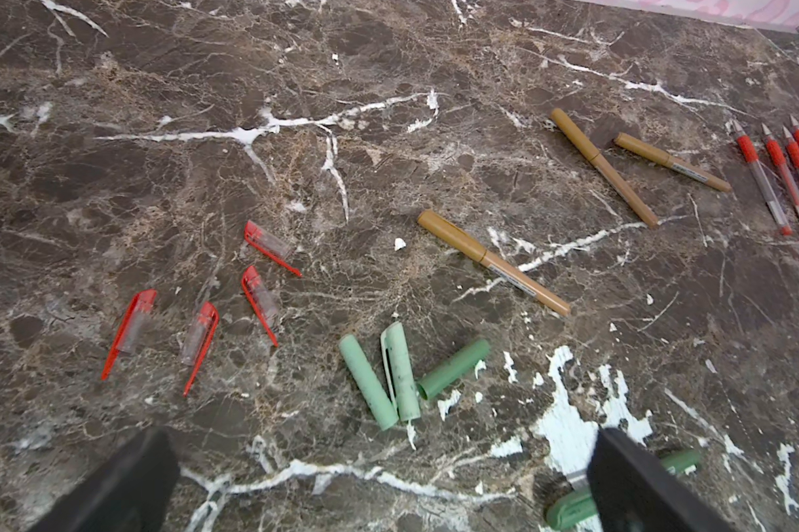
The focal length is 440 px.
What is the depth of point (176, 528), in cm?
23.6
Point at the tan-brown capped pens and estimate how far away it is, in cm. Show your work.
Position in the image: (492, 261)
Opposite edges: (420, 214), (569, 313)
Apparent size = √((569 - 420)² + (313 - 214)²) = 179 px
Real size ≈ 14.1 cm
Distance from the camera = focal length × real size / apparent size = 440 × 14.1 / 179 = 34.7 cm
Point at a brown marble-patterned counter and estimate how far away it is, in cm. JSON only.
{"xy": [71, 68], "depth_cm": 32.8}
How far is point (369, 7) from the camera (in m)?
0.441
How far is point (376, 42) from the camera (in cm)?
42.3
